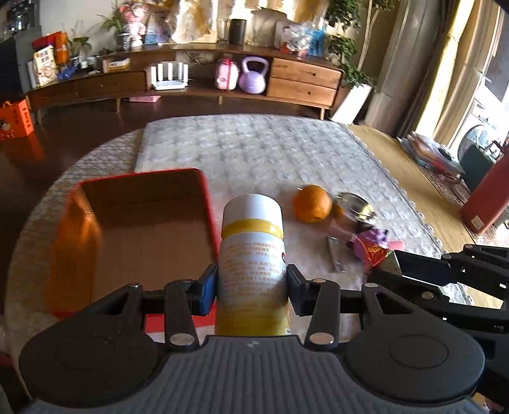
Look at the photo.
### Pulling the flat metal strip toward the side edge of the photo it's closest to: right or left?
right

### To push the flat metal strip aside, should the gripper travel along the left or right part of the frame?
right

